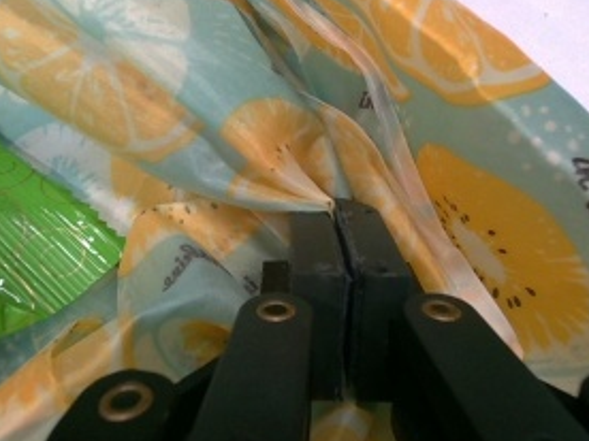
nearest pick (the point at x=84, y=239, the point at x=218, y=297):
the point at x=218, y=297
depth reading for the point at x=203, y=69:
8.5cm
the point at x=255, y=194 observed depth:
8.7cm
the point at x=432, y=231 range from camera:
8.5cm
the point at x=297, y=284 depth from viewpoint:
7.4cm
